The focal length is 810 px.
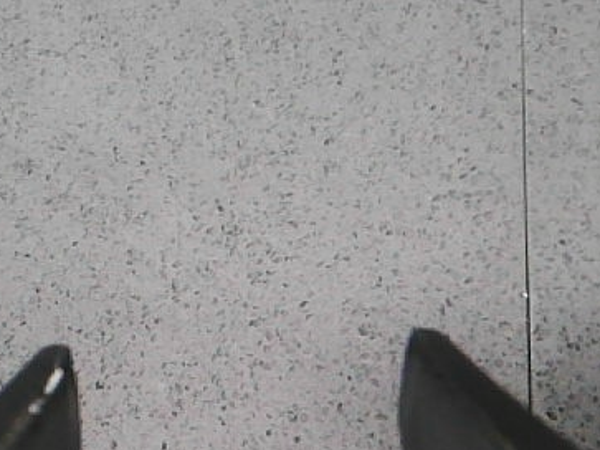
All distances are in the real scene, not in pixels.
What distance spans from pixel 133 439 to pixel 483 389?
0.236 metres

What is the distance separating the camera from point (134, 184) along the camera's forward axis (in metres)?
0.351

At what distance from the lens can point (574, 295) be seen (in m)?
0.296

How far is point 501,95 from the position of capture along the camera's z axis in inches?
12.98

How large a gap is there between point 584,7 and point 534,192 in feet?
0.276

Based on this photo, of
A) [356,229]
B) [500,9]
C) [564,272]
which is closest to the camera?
[564,272]

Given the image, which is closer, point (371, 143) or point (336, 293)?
point (336, 293)

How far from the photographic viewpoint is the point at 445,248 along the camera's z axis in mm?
311

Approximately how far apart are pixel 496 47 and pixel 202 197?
136mm

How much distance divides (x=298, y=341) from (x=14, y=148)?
16.7 centimetres

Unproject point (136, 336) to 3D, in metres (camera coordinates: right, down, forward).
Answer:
(-0.065, 0.045, 0.324)

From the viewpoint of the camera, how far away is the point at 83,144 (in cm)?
36.5

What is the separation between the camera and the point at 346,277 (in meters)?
0.315

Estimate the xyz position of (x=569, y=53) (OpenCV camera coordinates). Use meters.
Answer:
(0.106, -0.068, 0.330)

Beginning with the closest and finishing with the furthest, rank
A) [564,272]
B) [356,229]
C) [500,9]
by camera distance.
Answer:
[564,272] < [356,229] < [500,9]

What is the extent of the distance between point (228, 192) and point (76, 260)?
0.235ft

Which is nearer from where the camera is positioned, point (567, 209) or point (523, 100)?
point (567, 209)

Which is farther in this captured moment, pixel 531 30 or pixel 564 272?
pixel 531 30

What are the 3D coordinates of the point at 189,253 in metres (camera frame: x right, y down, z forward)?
(-0.045, 0.012, 0.333)

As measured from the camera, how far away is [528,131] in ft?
1.056

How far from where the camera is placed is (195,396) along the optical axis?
310 millimetres

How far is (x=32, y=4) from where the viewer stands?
40.4cm

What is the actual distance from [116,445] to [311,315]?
89 millimetres
